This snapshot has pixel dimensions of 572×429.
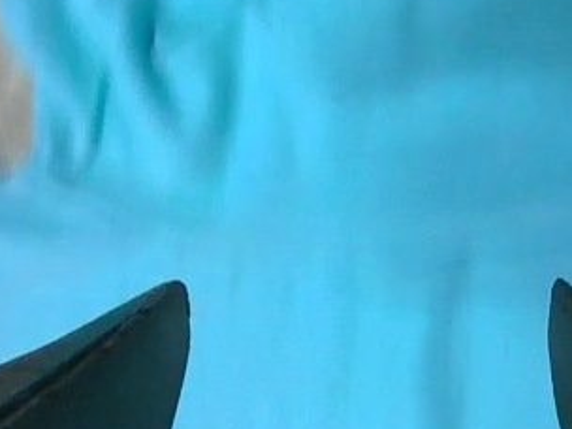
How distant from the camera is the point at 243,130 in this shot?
22.0cm

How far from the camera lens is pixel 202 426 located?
0.889ft

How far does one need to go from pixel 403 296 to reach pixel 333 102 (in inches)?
2.57

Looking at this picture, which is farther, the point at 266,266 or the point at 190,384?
the point at 190,384

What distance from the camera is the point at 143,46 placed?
0.217 m

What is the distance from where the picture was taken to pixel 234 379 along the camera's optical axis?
25.9 centimetres

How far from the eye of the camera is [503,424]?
24.1cm

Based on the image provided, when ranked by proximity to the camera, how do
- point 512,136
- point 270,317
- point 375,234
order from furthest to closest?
point 270,317 → point 375,234 → point 512,136

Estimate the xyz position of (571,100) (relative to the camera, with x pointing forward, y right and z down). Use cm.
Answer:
(19.4, 7.8, -3.1)

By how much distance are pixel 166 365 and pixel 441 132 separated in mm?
107

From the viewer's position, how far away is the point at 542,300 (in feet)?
0.720

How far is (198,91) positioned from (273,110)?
0.074 ft

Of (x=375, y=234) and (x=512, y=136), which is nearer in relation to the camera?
(x=512, y=136)

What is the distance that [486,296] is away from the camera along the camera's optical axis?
22.4 centimetres

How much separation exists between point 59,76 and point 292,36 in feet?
0.236

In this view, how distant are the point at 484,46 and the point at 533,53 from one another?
0.044 ft

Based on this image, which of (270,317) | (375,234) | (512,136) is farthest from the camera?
(270,317)

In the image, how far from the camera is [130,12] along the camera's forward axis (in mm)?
214

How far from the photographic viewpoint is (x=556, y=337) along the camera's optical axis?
0.448 feet

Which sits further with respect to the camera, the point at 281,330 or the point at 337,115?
the point at 281,330

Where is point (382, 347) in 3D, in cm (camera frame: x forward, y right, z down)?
(24.0, 3.2, 4.3)

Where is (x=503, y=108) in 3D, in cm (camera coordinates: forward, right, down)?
(19.9, 6.0, -2.9)

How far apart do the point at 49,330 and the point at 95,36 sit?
10.6 centimetres
